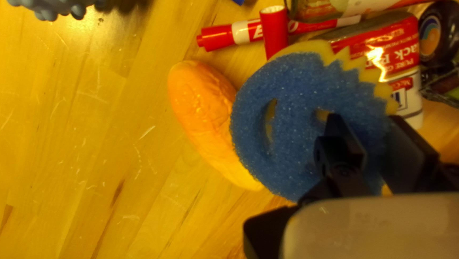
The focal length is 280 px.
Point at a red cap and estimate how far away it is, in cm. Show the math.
Pixel: (214, 39)
Endpoints: (197, 41), (232, 34)
Size in pixels = √((232 - 197)² + (41 - 34)²) = 36 px
Real size ≈ 2.7 cm
Depth = focal length × real size / size in pixels = 280 × 2.7 / 36 = 21.0 cm
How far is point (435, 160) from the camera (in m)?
0.10
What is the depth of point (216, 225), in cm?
31.8
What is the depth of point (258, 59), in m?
0.23
